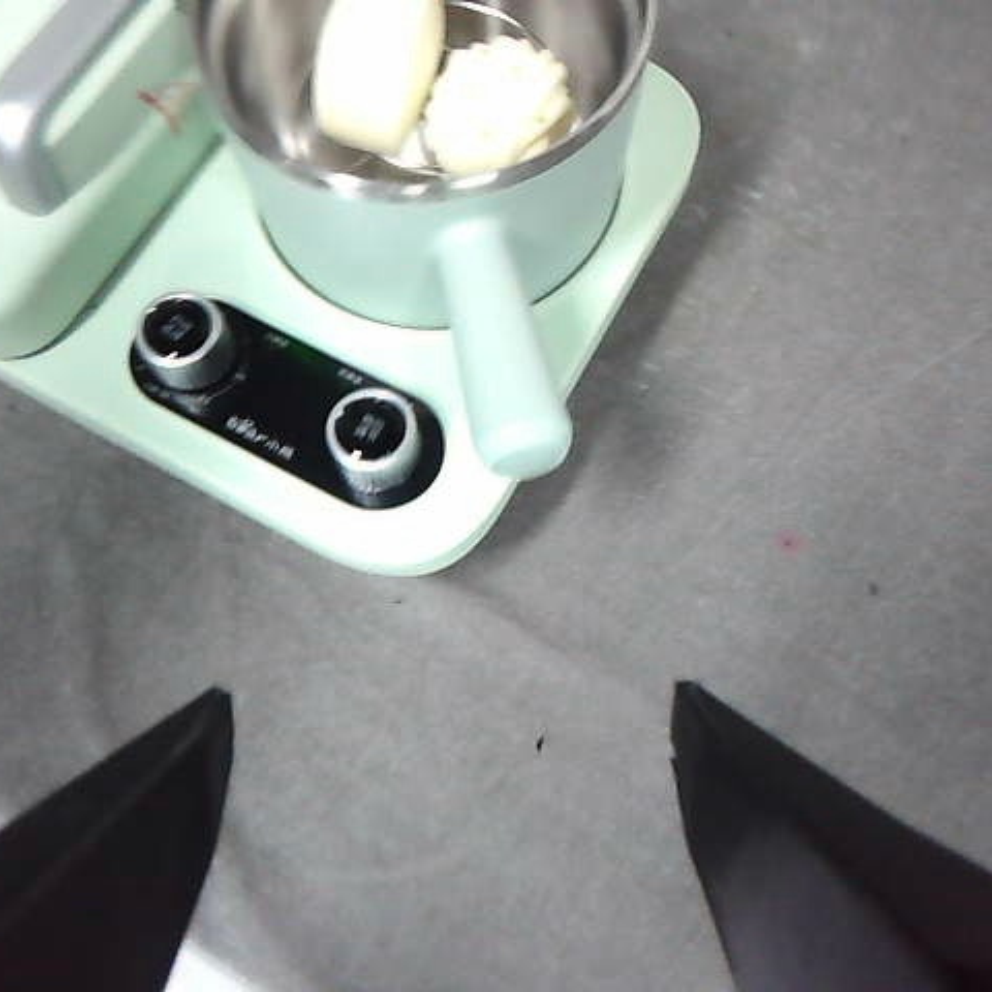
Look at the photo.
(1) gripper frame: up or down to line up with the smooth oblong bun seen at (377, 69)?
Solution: up
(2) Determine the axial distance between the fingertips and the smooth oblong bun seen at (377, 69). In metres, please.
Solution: about 0.250 m
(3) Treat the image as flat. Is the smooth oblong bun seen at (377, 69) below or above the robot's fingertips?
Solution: above
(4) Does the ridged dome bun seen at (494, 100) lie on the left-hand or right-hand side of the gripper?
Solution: right
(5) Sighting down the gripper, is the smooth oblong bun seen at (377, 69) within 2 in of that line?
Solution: nope
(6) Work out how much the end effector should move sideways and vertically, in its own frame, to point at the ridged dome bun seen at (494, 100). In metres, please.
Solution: 0.015 m right and 0.082 m up
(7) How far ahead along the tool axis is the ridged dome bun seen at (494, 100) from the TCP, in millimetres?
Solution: about 249 mm
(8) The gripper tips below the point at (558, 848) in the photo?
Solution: nope
